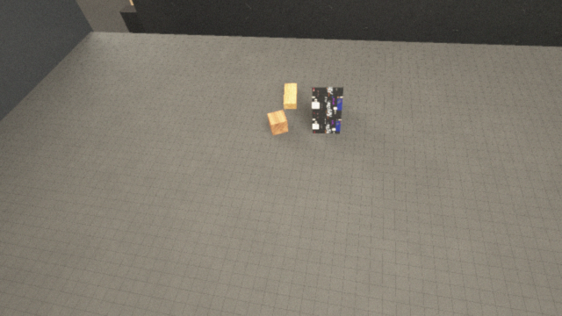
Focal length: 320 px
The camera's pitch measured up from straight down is 39 degrees.
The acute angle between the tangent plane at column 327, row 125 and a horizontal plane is 90 degrees.
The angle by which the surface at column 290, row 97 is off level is 0 degrees.
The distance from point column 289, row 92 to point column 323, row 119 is 0.134 metres.
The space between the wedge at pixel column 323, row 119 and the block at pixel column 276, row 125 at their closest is 0.050 metres.
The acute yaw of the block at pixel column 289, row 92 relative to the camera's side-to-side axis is 87 degrees.
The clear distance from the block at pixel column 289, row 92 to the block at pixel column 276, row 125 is 0.036 metres.
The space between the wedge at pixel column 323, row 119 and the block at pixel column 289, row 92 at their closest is 0.039 metres.
